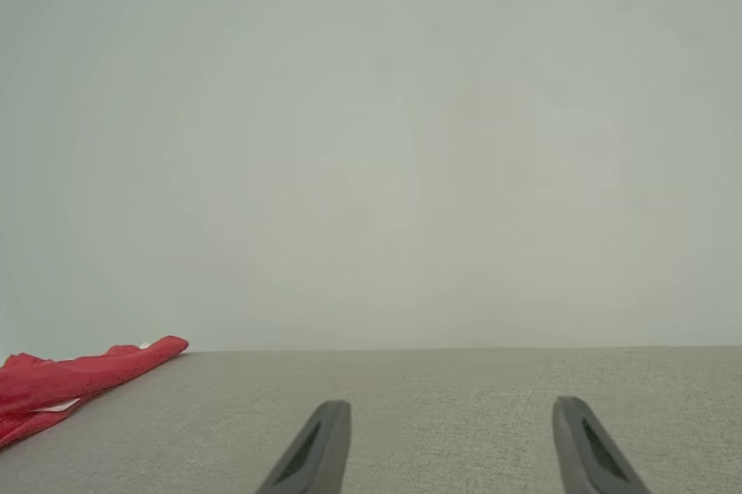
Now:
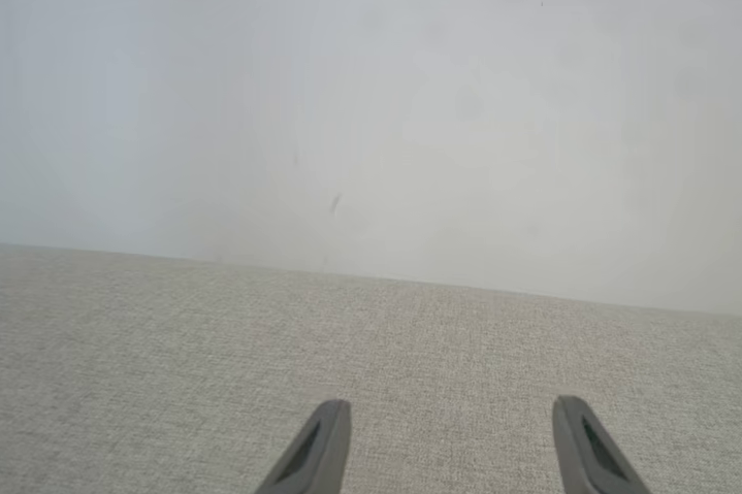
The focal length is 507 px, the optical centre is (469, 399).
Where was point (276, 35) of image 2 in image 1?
[545, 172]
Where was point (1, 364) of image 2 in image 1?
[453, 433]
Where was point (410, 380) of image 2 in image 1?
[735, 425]
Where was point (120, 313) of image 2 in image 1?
[499, 393]
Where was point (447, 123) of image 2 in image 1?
[688, 210]
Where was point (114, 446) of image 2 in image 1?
[556, 479]
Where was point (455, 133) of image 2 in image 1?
[695, 217]
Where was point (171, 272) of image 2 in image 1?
[509, 361]
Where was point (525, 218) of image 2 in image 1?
out of view
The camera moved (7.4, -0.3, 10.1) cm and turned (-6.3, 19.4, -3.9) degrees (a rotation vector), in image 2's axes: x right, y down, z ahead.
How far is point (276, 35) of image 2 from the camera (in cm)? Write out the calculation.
Match in image 1: (545, 172)
Lens distortion: too large to triangulate
Estimated depth ≈ 38.7 cm
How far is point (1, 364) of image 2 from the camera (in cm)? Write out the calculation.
Match in image 1: (453, 433)
Lens distortion: too large to triangulate
Estimated depth ≈ 20.1 cm
